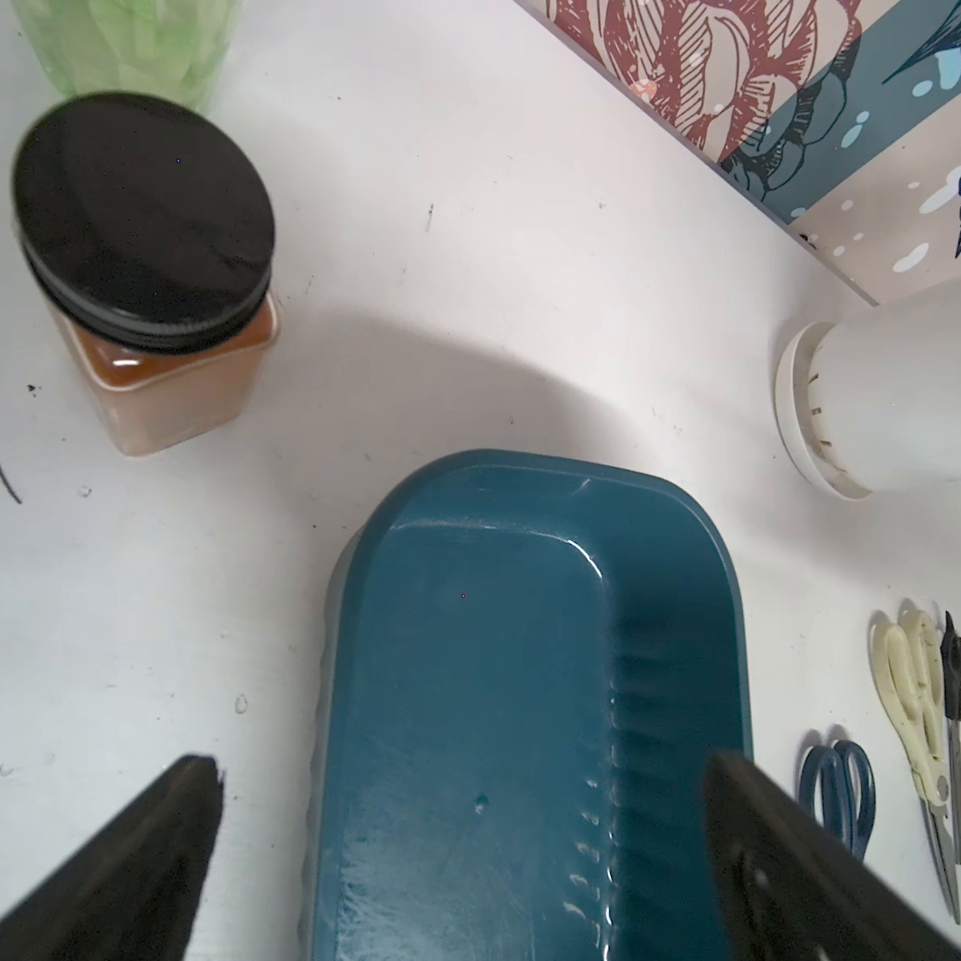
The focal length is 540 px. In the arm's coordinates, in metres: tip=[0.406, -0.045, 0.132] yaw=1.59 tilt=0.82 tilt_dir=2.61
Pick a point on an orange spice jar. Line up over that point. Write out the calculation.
Orange spice jar: at (144, 215)
Spot straight below the gripper: (302, 680)
Offset right in the picture ≈ -0.058 m
Offset up in the picture ≈ 0.091 m
Picture right, in the arm's axes = (cos(yaw), sin(yaw)) = (cos(1.59), sin(1.59)) = (-0.019, 1.000)
Picture up, in the arm's axes = (-sin(yaw), cos(yaw)) = (-1.000, -0.019)
Move = offset right * picture right + offset up * picture up = -0.058 * (-0.019, 1.000) + 0.091 * (-1.000, -0.019) = (-0.090, -0.060) m
Target = tip + move = (0.406, -0.045) + (-0.090, -0.060) = (0.316, -0.105) m
Distance to move = sqrt((-0.090)^2 + (-0.060)^2) = 0.108 m
Lined up already (within 0.02 m)? 0.108 >= 0.02, so no
